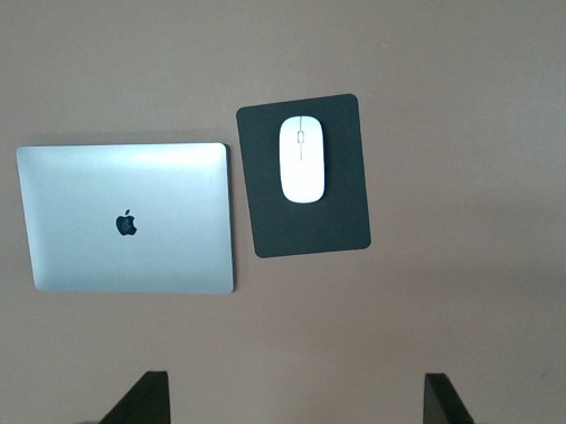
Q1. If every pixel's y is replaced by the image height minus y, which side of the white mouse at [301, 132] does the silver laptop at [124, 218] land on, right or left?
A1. Left

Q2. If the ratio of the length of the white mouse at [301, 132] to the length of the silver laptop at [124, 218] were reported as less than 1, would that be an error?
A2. No

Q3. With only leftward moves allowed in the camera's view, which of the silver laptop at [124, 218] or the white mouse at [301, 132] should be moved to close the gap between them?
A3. The white mouse

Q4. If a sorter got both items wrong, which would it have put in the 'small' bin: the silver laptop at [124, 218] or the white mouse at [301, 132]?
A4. The silver laptop

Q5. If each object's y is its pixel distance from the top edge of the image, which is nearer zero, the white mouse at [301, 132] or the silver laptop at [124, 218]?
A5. The white mouse

